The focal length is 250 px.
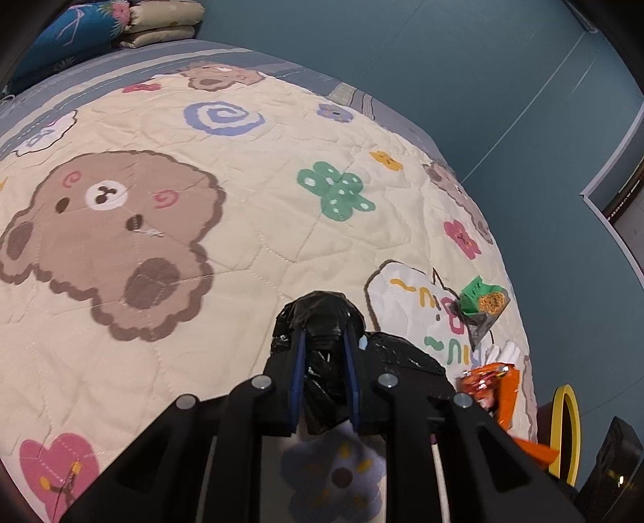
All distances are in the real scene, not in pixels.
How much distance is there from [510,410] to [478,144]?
158.8 centimetres

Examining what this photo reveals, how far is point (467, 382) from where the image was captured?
0.182 m

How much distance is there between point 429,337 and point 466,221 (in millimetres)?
289

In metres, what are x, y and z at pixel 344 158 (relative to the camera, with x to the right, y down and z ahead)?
(0.032, -0.160, 0.318)

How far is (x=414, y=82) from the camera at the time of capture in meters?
1.007

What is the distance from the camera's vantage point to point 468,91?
0.932 meters

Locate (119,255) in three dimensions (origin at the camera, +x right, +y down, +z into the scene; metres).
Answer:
(-0.142, -0.013, 0.130)

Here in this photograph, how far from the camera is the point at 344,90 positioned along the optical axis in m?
0.921

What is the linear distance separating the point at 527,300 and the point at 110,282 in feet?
3.359

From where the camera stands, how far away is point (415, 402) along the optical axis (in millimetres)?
63

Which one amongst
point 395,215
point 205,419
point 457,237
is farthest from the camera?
point 457,237

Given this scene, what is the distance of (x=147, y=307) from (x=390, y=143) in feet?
1.565

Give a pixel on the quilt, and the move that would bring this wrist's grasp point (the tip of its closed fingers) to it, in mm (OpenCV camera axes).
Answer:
[250, 225], offset (-58, -74, 64)

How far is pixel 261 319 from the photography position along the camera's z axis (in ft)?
0.519

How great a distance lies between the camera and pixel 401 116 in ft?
3.688

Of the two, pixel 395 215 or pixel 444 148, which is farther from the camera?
pixel 444 148

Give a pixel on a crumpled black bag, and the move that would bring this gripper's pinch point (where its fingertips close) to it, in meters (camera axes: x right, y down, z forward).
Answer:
[322, 322], offset (0.001, -0.011, -0.013)

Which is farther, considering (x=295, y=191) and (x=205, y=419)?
(x=295, y=191)

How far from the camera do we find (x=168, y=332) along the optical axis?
125 mm
